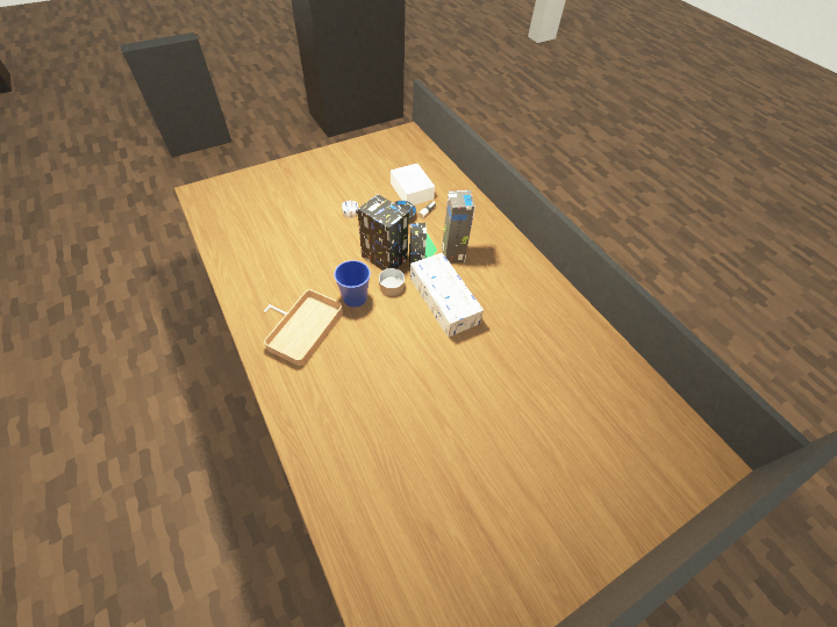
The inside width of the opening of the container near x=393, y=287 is 6.8 cm.
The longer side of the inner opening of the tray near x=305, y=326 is 19.2 cm.
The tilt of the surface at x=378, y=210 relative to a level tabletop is 0°.
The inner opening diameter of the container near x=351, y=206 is 4.8 cm.
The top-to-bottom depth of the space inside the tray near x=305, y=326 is 2.7 cm.
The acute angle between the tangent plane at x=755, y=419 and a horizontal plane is 90°.
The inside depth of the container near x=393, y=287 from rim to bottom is 3.0 cm.
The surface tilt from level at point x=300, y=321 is 0°.
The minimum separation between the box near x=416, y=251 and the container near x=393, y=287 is 4.3 cm.
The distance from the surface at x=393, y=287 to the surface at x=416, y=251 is 11.9 cm.
